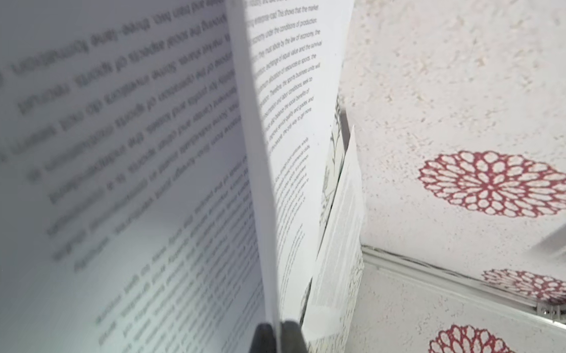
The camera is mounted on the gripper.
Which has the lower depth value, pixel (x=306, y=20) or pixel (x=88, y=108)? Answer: pixel (x=88, y=108)
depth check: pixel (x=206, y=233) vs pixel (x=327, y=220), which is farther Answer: pixel (x=327, y=220)
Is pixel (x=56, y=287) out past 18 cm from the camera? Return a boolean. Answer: false
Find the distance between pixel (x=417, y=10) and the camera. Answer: 23.9 cm
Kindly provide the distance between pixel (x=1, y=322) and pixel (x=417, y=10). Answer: 27.0 cm
